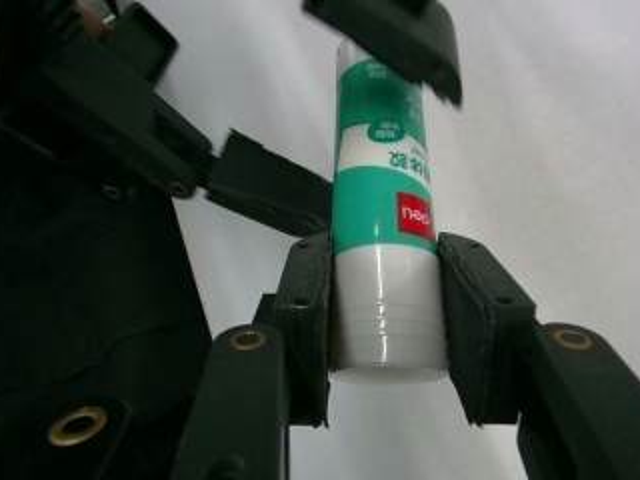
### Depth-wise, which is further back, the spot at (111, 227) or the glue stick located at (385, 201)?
The spot at (111, 227)

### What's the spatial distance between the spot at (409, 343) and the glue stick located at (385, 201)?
About 2.6 cm

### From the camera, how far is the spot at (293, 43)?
About 23.1 cm

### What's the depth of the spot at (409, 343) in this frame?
About 7.0 cm

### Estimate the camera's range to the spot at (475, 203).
About 18.0 cm

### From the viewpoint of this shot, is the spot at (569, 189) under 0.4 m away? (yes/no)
Yes

